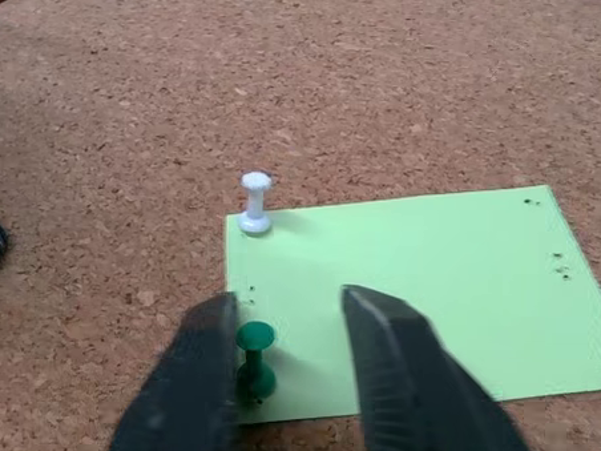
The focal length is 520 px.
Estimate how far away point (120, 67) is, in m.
0.174
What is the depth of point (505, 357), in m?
0.098
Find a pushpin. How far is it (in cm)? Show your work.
Position in the image: (254, 222)
Edges: (254, 233), (256, 172)
Span in pixels = √((256 - 254)² + (233 - 172)²) = 61 px
Real span ≈ 1.4 cm
Depth = focal length · real span / span in pixels = 520 · 1.4 / 61 = 11.9 cm
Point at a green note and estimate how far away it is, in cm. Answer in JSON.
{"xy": [491, 262], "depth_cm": 11.2}
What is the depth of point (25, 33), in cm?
19.6
